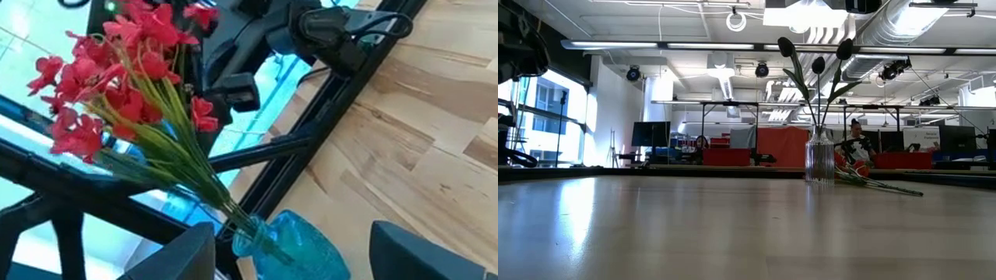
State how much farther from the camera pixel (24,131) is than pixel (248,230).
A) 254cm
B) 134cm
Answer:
A
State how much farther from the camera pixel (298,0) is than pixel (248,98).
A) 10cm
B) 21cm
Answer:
A
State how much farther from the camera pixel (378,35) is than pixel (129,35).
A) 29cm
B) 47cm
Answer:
A
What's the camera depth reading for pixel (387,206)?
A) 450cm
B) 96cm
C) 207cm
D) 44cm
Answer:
D
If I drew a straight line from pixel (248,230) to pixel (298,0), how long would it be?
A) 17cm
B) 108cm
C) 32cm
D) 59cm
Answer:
C
